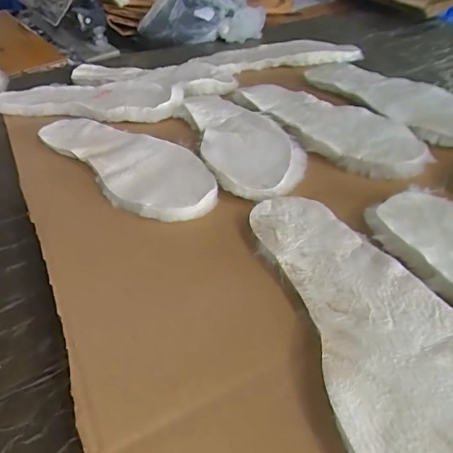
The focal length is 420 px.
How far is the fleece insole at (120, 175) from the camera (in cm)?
47.2
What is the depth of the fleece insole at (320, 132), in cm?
49.4
